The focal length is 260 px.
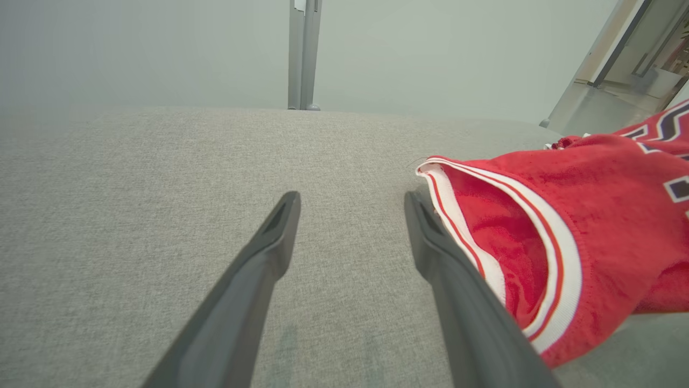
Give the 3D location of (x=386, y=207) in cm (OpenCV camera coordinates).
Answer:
(3.6, 2.4, 23.8)

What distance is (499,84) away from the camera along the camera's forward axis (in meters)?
0.864

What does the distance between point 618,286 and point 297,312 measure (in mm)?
185

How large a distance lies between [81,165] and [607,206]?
412 mm

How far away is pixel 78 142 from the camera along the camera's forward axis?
0.816 feet

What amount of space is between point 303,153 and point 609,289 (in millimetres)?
263

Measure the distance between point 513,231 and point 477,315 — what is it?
16.1 cm

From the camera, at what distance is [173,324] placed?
0.141 m

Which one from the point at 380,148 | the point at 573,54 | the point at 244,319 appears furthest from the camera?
the point at 573,54

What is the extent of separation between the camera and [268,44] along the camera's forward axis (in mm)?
610

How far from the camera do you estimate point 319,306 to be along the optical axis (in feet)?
0.530

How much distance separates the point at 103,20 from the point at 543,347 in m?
0.804

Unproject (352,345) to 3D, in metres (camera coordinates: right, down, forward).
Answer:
(0.003, 0.095, 0.149)

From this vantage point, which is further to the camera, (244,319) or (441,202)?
(441,202)

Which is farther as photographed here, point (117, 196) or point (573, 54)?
point (573, 54)

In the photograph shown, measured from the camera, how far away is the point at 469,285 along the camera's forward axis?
0.067 metres

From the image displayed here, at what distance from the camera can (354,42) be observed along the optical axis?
673 mm

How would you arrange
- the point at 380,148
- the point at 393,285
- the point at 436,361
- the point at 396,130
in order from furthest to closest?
the point at 396,130, the point at 380,148, the point at 393,285, the point at 436,361

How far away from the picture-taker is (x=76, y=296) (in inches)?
5.55

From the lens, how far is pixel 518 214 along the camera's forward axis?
0.191 metres

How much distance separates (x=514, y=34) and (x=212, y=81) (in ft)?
2.808

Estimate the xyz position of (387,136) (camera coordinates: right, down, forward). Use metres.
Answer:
(0.057, -0.063, 0.360)

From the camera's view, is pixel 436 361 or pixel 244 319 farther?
pixel 436 361
